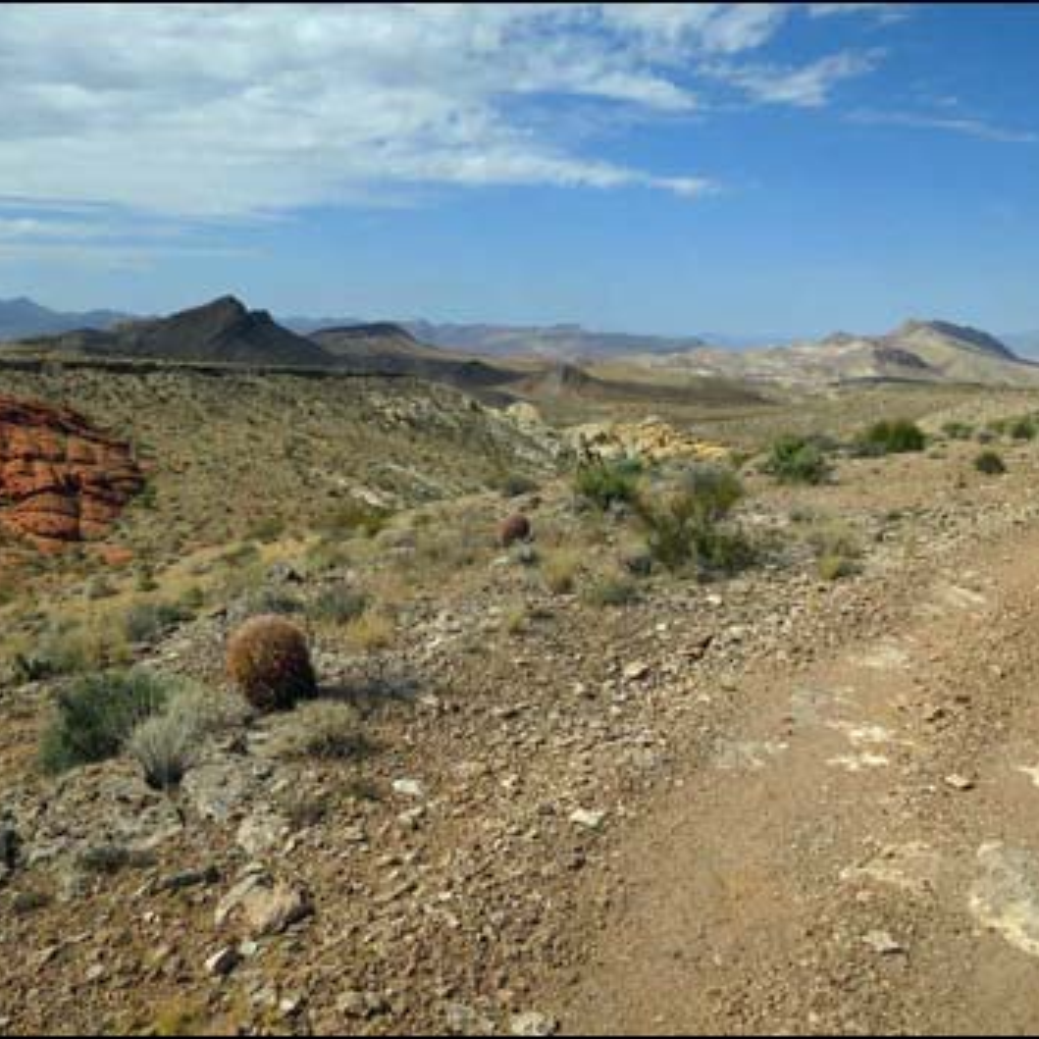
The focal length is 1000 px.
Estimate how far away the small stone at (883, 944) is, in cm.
594.5
